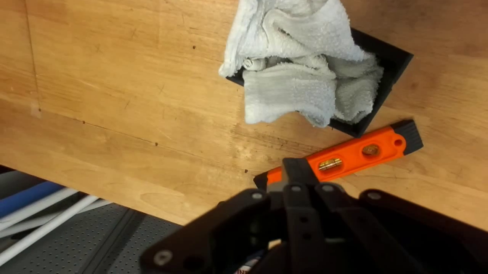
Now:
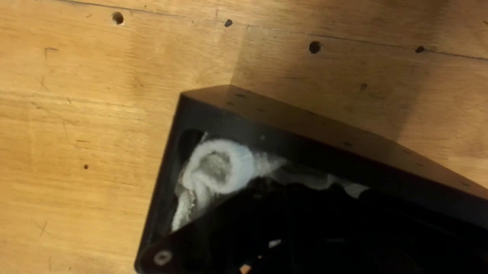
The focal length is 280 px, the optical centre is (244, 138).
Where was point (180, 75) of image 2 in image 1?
out of view
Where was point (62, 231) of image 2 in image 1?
[173, 92]
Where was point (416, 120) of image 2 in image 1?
[430, 24]
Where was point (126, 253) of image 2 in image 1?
[213, 110]
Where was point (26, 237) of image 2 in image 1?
[149, 95]
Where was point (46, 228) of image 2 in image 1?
[163, 89]
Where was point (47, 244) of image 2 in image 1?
[163, 100]
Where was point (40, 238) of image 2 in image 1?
[158, 96]
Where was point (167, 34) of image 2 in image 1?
out of view
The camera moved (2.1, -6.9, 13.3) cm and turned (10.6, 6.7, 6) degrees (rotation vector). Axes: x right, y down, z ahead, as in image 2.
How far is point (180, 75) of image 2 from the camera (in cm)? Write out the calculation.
Same point in image 1: out of view, so can't triangulate
Depth by eye ≈ 23.0 cm
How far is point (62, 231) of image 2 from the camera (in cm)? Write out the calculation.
Same point in image 1: (173, 92)
Lens distortion: small
Corrected for the turn = (173, 92) rotated by (-10.6, -6.7, -6) degrees = (136, 153)
Shift in y = 153 - 231 = -78 px
Pixels from centre = 153 - 138 = 15 px
Depth = (focal length · move down - pixels from centre · move ahead) / shift = (280 · (-6.9) - 15 · 13.3) / (-78) = (-1932 - 199.5) / (-78) = -2131.5 / (-78) = 27.3 cm
